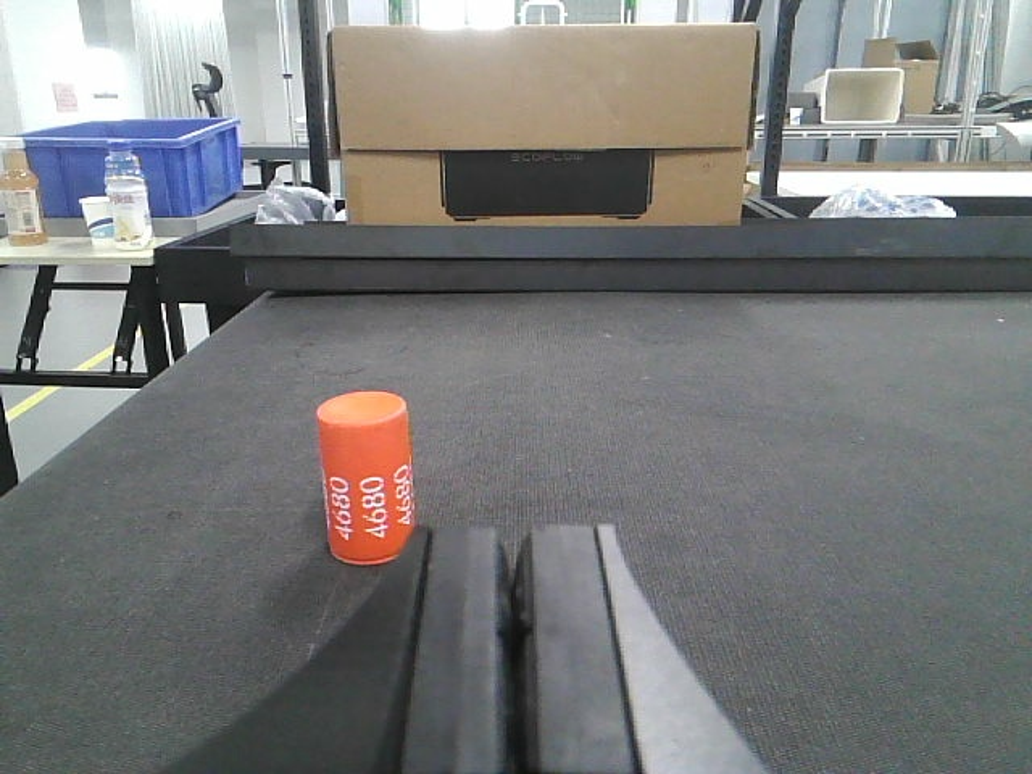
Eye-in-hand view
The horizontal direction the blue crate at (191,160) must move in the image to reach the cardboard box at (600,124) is right.
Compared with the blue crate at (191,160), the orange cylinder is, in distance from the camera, closer.
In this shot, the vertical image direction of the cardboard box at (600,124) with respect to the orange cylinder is up.
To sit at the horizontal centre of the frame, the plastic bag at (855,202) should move left.
